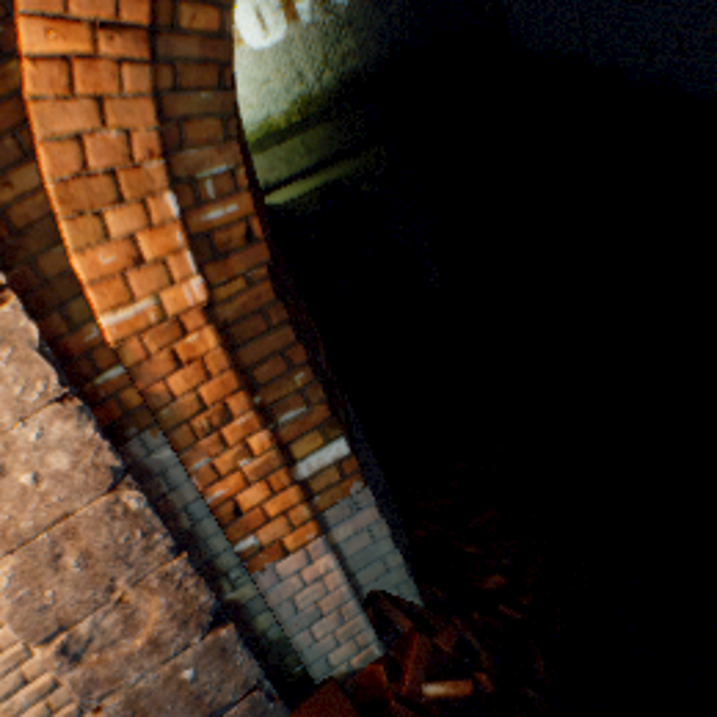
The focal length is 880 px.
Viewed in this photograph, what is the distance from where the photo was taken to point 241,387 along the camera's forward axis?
3375 millimetres

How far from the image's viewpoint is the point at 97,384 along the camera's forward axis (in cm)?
326

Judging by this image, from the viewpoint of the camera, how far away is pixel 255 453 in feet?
11.4

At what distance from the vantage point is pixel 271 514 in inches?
140

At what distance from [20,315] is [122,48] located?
2.93ft

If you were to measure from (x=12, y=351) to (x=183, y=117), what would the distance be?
3.25 ft

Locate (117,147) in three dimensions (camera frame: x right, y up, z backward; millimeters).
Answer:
(-784, 651, -2994)

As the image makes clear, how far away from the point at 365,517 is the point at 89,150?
189 cm

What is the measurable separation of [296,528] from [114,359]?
100cm

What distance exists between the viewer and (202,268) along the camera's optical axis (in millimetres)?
3327

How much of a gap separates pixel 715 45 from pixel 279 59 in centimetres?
1112

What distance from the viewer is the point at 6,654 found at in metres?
3.26

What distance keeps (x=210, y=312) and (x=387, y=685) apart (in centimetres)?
189

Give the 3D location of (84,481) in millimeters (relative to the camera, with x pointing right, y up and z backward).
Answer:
(-983, -454, -3105)

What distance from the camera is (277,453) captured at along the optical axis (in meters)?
3.50

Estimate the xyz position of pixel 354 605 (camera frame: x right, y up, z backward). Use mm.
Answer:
(-22, -1121, -3824)

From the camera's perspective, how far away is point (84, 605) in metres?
3.18

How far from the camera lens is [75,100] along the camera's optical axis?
9.54ft
